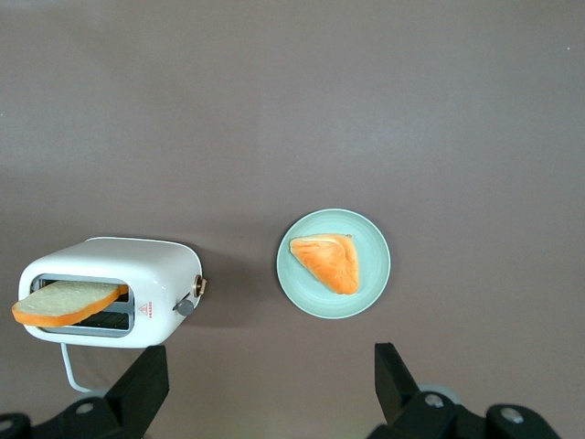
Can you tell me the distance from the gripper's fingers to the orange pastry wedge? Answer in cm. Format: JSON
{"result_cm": 44.6}
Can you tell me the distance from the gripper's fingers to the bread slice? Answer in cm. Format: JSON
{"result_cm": 41.1}
